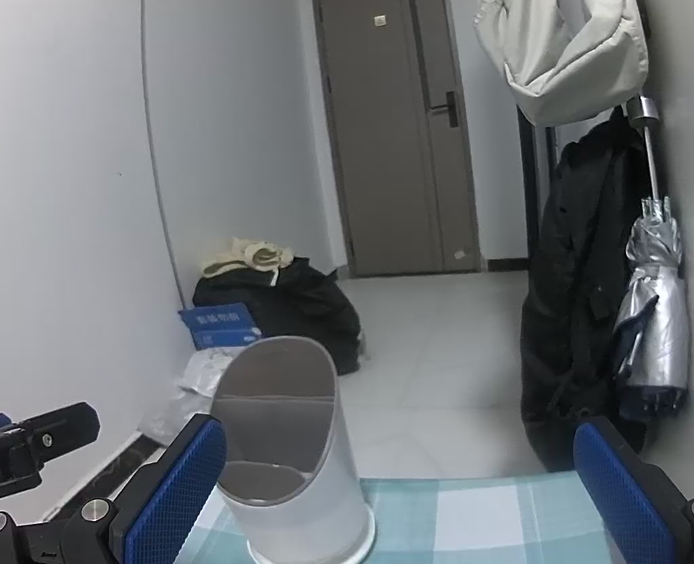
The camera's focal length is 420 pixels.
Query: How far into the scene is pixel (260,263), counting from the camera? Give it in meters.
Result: 1.432 m.
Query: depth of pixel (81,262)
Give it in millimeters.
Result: 1024 mm.
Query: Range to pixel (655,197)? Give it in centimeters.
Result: 34.3 cm.
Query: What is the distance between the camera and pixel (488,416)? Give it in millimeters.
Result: 1106 mm.
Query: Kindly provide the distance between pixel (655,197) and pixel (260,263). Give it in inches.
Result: 49.3 in.
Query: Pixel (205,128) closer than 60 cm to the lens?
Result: Nope.
